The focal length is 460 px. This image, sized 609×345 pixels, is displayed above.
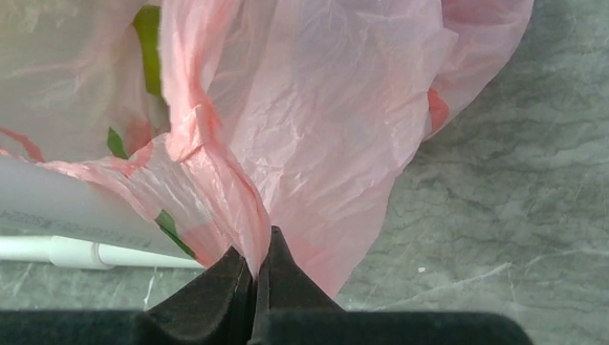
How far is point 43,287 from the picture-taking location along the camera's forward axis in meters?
0.437

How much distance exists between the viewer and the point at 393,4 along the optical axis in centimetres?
20.5

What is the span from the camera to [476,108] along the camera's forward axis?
0.276 meters

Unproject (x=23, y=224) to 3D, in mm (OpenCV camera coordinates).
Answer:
(-105, 20, 164)

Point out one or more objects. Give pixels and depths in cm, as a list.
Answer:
- pink plastic bag (330, 54): 20.1 cm

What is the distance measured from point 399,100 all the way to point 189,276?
231 millimetres

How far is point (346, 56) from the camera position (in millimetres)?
201

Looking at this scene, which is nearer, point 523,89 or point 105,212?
point 105,212

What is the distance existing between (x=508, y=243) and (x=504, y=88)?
0.090m

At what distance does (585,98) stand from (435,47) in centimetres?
10.5

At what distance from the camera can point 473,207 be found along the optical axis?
0.262 m

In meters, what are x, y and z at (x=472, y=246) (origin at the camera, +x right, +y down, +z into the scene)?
(0.093, 0.041, 0.257)

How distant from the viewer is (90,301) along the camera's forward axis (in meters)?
0.398

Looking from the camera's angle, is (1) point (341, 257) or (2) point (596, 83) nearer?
(1) point (341, 257)

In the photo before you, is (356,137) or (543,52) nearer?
(356,137)

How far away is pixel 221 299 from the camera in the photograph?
0.084 metres

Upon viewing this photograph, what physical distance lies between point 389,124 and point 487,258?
0.108m

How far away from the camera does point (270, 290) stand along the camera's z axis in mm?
89
